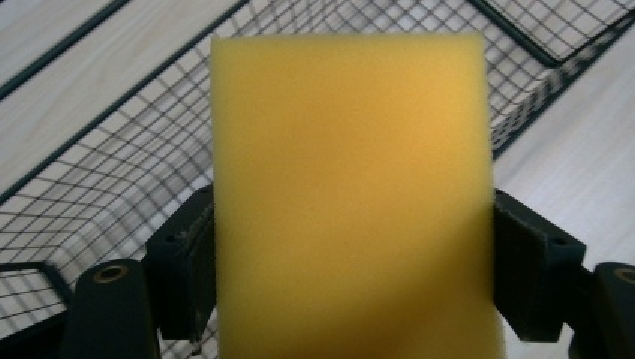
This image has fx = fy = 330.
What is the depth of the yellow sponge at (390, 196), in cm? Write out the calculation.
Real span ≈ 6.7 cm
Edge pixels: (216, 202), (491, 194)
Span in the image = √((491 − 216)² + (202 − 194)²) = 275 px
Depth = focal length × real span / span in the image = 330 × 6.7 / 275 = 8.0 cm
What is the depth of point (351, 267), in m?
0.076
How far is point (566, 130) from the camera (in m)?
0.227
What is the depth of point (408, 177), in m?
0.077
